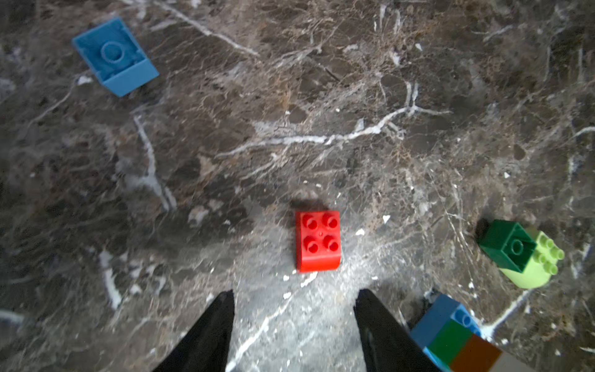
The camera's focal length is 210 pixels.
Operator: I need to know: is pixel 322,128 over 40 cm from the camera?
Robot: No
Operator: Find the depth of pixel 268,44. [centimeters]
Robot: 17.9
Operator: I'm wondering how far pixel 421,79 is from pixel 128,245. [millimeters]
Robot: 289
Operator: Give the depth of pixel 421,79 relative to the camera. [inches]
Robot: 8.2
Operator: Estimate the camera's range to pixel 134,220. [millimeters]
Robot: 153
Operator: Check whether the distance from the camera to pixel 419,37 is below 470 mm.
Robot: Yes
